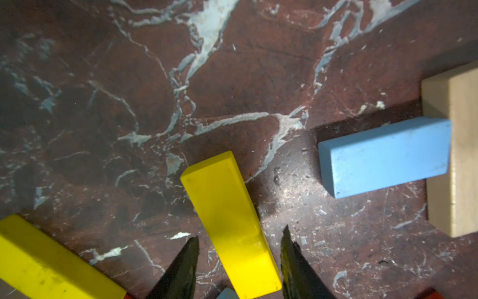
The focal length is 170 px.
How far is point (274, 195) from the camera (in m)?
0.109
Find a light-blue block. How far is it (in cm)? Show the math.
Pixel: (400, 153)
Endpoints: (380, 127), (394, 185)
Apparent size = √((394 − 380)² + (185 − 127)²) = 60 px
True size ≈ 3.0 cm
Distance from the camera = focal length × true size ÷ apparent size = 170 × 3.0 ÷ 60 = 8.5 cm
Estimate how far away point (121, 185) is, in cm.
10.7
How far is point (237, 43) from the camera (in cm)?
8.7
